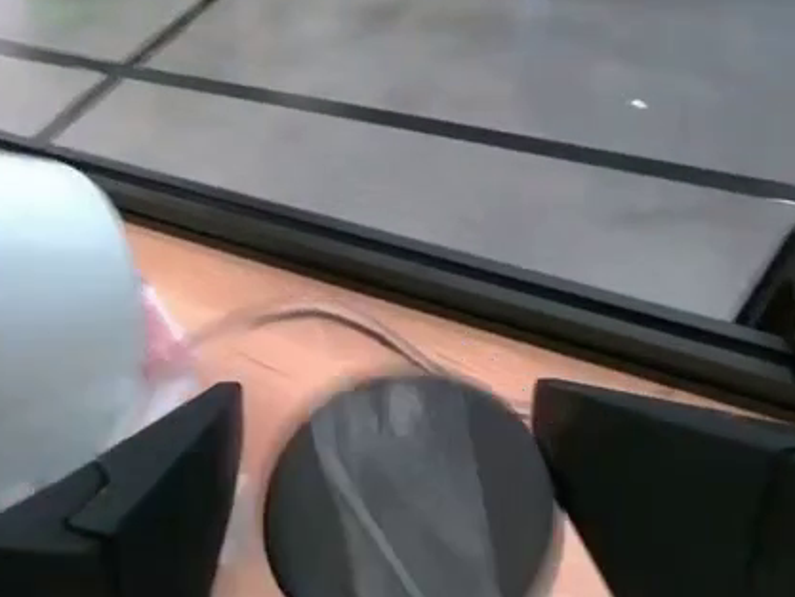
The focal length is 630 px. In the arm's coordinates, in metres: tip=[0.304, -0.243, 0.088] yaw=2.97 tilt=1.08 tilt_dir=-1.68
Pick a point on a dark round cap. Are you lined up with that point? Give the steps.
Dark round cap: pixel (410, 508)
Spot straight below the gripper: (396, 411)
Error right in the image ≈ 0.000 m
Error up in the image ≈ -0.019 m
Image right, in the arm's axes = (cos(yaw), sin(yaw)) = (cos(2.97), sin(2.97)) = (-0.985, 0.171)
Image up, in the arm's axes = (-sin(yaw), cos(yaw)) = (-0.171, -0.985)
Move = error right · image right + error up · image up = 0.000 · (-0.985, 0.171) + (-0.019) · (-0.171, -0.985) = (0.003, 0.019) m
Target = tip + move = (0.304, -0.243) + (0.003, 0.019) = (0.307, -0.224) m
Distance to move = √(0.003² + 0.019²) = 0.019 m
Lined up (within 0.02 m)? 0.019 < 0.02, so yes
